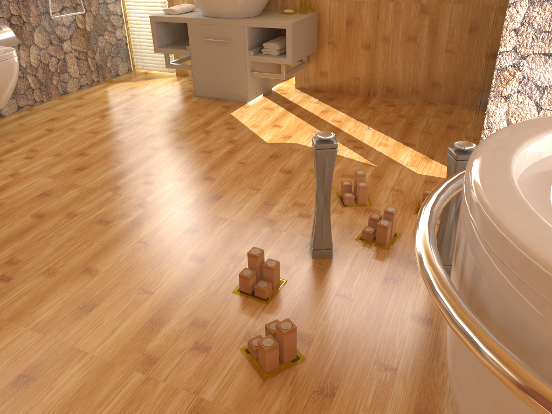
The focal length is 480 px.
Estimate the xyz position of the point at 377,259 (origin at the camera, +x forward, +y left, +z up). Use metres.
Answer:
(1.79, -0.38, -0.20)

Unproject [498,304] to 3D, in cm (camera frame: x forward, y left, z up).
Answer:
(70, -33, -14)

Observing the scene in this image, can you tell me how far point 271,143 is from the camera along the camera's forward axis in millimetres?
2817

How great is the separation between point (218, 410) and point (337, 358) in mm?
366

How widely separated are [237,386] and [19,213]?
143cm

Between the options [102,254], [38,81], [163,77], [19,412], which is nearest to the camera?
[19,412]

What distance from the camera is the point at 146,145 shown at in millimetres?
2815

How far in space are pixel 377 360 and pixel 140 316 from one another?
0.75 metres

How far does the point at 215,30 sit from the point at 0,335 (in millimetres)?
2518

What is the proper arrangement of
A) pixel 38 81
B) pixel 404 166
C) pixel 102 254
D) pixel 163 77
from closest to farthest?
1. pixel 102 254
2. pixel 404 166
3. pixel 38 81
4. pixel 163 77

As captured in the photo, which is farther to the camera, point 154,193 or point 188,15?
point 188,15

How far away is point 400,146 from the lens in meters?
2.73

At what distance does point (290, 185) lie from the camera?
2.33 meters

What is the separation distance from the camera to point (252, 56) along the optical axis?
10.9 feet

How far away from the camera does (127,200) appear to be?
2.23 m

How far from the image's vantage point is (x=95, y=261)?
181cm

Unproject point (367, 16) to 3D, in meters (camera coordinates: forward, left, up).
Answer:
(3.36, -0.64, 1.33)

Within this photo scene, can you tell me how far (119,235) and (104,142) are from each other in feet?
3.65

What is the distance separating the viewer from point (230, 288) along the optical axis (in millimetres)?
1655

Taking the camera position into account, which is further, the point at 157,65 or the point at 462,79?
the point at 157,65

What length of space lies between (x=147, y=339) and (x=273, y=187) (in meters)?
1.07

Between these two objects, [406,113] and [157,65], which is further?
[157,65]

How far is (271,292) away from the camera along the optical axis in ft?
5.34
